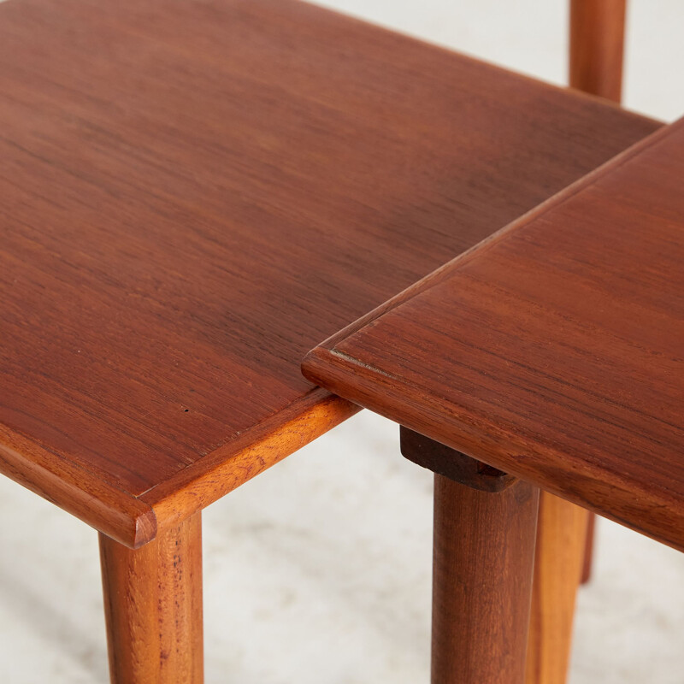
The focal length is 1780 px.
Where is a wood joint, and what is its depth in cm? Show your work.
Position in the image: (452, 462)
Edge pixels: (400, 440), (508, 486)
Apparent size = √((508 - 400)² + (486 - 440)²) = 117 px
Physical size ≈ 4.1 cm
Depth = focal length × physical size / apparent size = 1780 × 4.1 / 117 = 62.4 cm
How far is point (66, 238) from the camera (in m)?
0.694
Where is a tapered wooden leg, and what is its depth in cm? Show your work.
Position in the image: (588, 549)
Edge pixels: (585, 583), (592, 513)
Apparent size = √((592 - 585)² + (583 - 513)²) = 70 px
Physical size ≈ 4.1 cm
Depth = focal length × physical size / apparent size = 1780 × 4.1 / 70 = 104.3 cm
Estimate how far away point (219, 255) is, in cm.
68.8
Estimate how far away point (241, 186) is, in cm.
72.9
